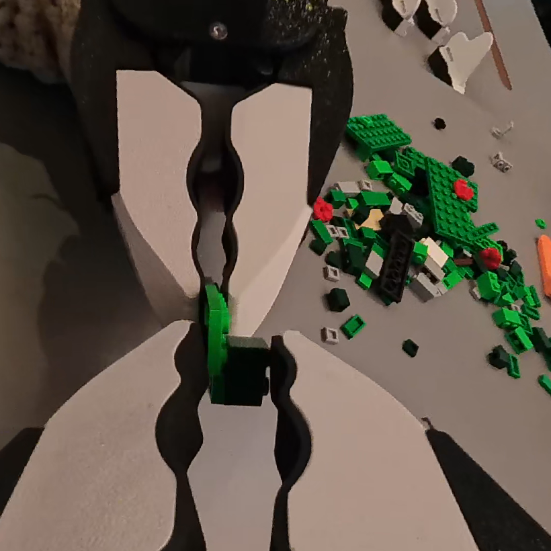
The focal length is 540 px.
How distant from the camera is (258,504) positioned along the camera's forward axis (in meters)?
0.208

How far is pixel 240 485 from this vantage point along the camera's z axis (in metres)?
0.208

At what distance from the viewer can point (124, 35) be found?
187mm

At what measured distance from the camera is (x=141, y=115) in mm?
179

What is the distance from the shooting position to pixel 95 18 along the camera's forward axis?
0.186 meters
